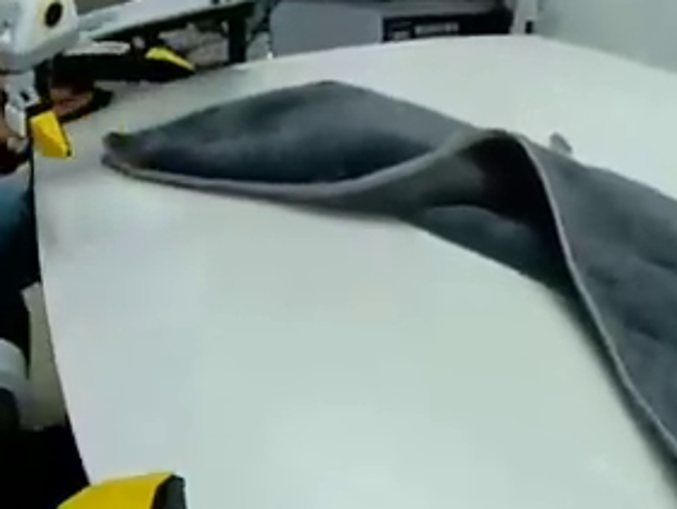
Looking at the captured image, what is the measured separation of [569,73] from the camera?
79.0 cm

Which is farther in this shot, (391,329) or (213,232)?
(213,232)

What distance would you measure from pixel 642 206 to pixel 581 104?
0.376 meters

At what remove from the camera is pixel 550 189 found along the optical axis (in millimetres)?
287

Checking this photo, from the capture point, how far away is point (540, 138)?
0.487 metres

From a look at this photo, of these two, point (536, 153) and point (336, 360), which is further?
point (536, 153)

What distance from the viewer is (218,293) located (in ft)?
0.941

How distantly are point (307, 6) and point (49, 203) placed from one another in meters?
2.696

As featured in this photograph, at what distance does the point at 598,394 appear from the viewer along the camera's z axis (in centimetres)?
20.1

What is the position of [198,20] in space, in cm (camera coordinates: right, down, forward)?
(-21.4, -32.5, 65.6)

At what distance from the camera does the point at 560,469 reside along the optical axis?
0.172m

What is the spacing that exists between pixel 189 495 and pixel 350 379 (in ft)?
0.294

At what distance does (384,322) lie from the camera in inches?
10.17

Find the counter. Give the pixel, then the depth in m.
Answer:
(381,452), 0.190 m

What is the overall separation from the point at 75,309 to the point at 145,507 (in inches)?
8.87

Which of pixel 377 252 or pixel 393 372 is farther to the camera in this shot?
pixel 377 252

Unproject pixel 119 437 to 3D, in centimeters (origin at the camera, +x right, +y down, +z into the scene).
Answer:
(-10.0, 7.8, 20.0)

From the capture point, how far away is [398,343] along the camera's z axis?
0.800 ft
